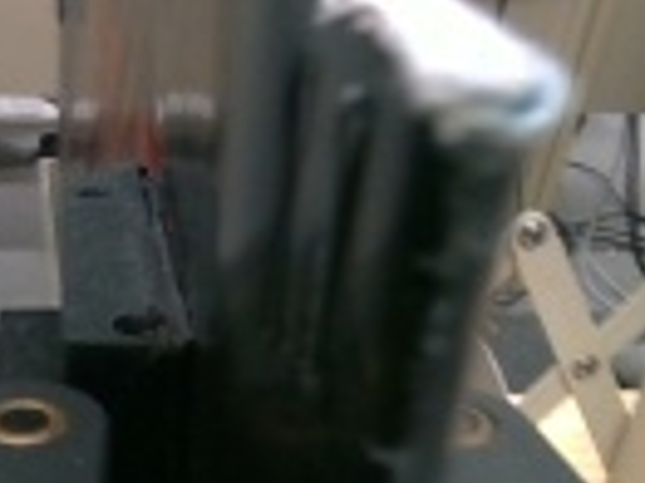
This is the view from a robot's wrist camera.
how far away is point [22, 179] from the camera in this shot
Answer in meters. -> 1.964 m, roughly.
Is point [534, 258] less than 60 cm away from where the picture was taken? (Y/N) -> Y.
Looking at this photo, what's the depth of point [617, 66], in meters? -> Looks like 1.791 m.
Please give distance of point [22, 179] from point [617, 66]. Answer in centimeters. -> About 103.4 cm apart.
